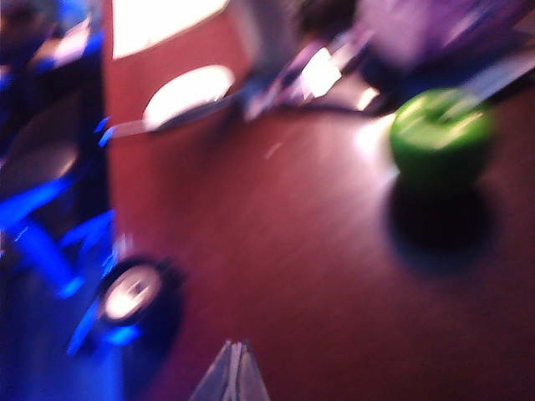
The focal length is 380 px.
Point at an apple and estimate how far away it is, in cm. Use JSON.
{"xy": [440, 139], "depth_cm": 26.3}
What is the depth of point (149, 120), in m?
0.485
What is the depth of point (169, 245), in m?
0.364
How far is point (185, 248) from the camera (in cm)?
35.6
